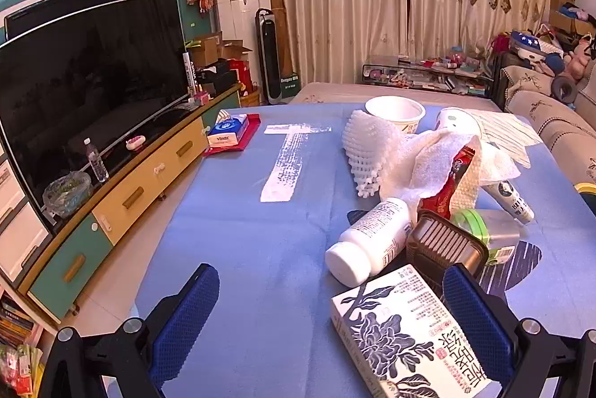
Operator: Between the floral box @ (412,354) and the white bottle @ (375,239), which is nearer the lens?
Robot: I'd say the floral box.
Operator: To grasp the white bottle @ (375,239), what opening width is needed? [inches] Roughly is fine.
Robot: The white bottle @ (375,239): about 2 in.
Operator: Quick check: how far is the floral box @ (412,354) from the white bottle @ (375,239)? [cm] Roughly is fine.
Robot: Straight line: 10 cm.
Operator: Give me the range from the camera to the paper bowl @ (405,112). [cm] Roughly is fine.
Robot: 43 cm, roughly.
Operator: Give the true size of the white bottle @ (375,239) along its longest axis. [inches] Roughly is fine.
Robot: 3 in or so.
